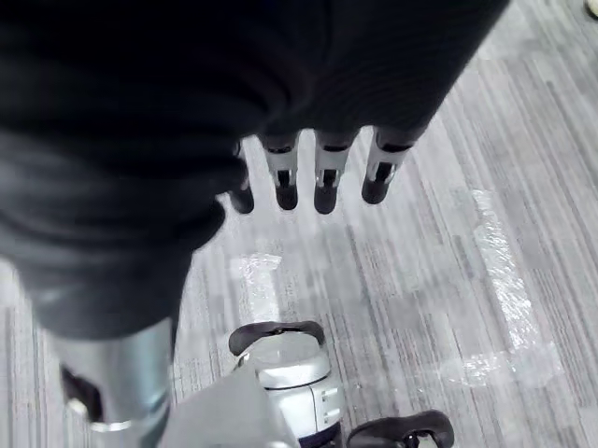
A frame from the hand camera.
Looking through the camera, pixel (509,37) is about 63.0 centimetres away.
Between pixel (427,422) and pixel (380,371), the one closer to the camera is pixel (427,422).
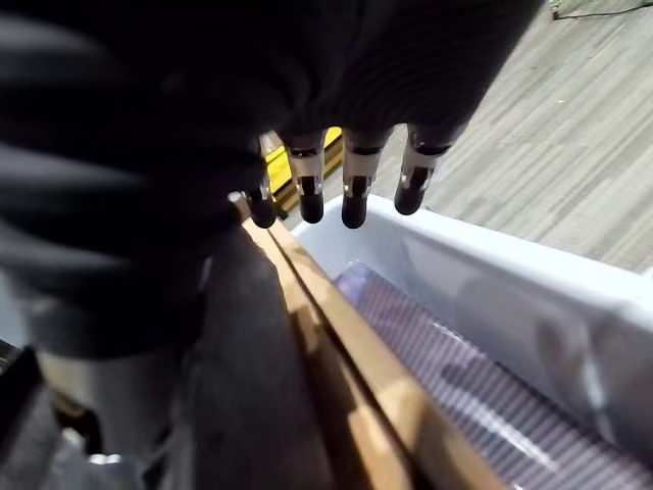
Looking through the camera, pixel (591,217) is about 67.0 centimetres away.
Between pixel (301,191) and pixel (96,361), the one closer to the camera is pixel (96,361).
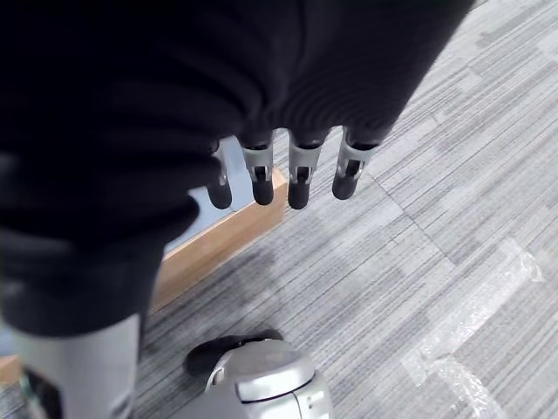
Looking through the camera, pixel (392,91) is about 6.9 centimetres away.
Between pixel (354,101) and pixel (43,254), the one closer to the camera is pixel (43,254).
